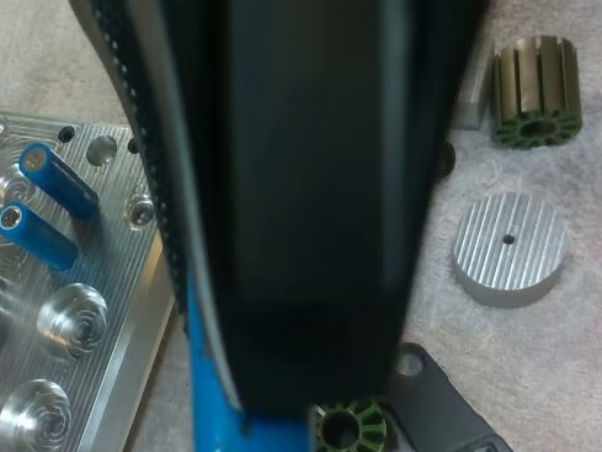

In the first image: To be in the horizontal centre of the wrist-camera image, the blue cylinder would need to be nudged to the right.
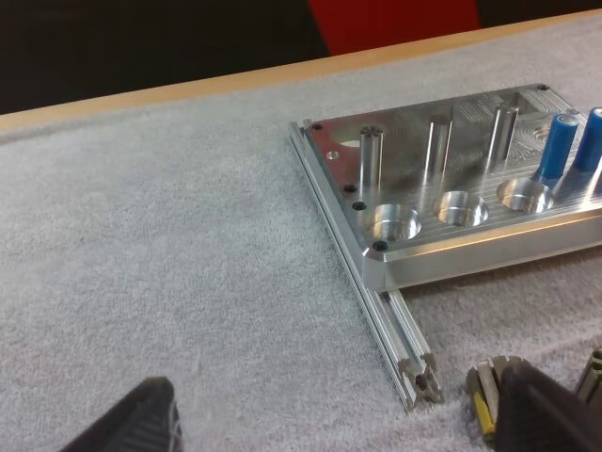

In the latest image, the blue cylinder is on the right.
